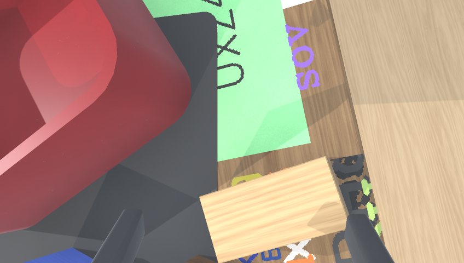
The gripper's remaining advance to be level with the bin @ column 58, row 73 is 5.7 inches.
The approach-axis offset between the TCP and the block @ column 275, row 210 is 1.4 inches.
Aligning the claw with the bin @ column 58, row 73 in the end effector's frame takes 5.3 inches to the left and 0.8 inches up.
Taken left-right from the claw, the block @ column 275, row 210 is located 0.6 inches to the right.
